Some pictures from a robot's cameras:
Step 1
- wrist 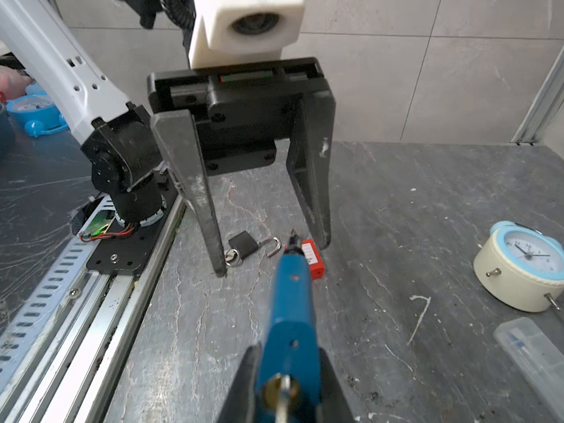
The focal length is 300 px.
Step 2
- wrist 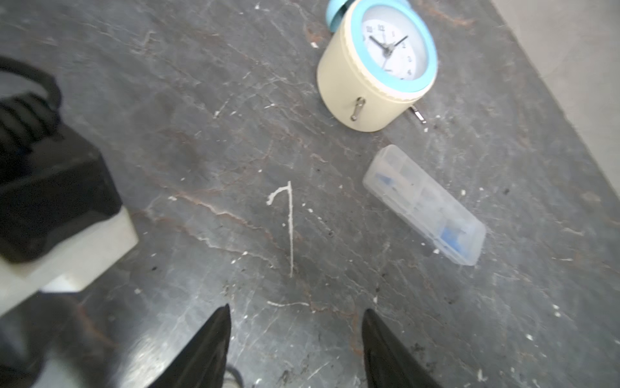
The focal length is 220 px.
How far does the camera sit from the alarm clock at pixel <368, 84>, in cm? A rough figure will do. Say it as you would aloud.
Fifteen centimetres.
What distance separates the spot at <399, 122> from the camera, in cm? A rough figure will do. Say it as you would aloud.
Twenty-two centimetres.
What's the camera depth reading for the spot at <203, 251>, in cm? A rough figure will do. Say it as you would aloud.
Fifteen centimetres.
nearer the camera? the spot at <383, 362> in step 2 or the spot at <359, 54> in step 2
The spot at <383, 362> in step 2.
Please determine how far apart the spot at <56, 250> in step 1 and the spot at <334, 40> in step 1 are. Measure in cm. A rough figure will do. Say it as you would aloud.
Fifty-seven centimetres.
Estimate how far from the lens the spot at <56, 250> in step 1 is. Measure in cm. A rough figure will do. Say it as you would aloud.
Forty-one centimetres.
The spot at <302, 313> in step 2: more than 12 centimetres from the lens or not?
Yes.
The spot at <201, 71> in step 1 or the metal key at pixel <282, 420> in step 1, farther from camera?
The spot at <201, 71> in step 1.
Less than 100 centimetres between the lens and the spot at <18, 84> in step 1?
Yes.
